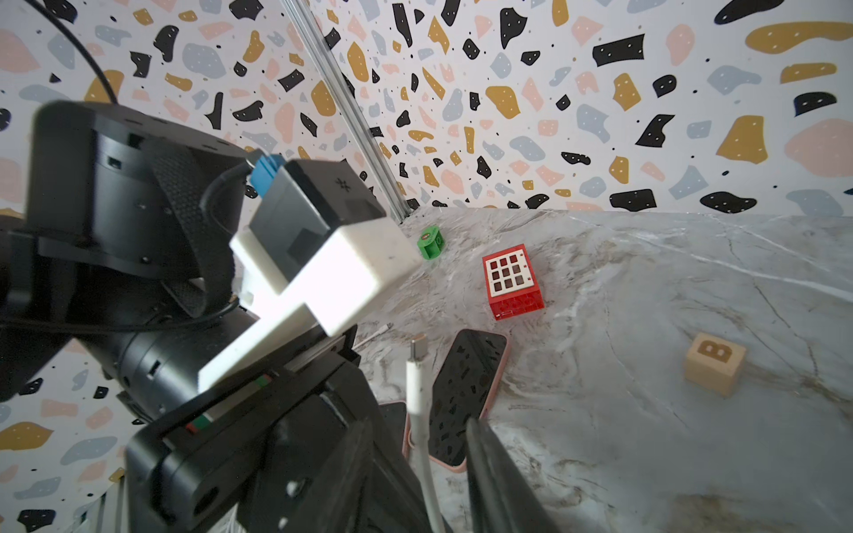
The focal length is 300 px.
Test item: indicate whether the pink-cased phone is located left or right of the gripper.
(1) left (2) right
2
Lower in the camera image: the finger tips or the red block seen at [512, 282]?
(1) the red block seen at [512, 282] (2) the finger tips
2
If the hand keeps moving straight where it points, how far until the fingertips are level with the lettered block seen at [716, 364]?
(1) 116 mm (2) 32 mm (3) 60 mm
1
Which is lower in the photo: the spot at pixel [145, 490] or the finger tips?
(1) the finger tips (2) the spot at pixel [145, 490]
2
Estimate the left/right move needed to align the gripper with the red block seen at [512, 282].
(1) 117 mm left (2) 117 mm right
2
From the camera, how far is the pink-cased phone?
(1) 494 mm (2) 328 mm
2
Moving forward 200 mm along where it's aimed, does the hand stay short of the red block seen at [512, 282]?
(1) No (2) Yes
2
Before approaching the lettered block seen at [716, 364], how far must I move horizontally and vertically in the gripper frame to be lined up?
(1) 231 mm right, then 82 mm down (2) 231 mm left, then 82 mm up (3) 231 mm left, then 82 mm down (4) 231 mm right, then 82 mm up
1
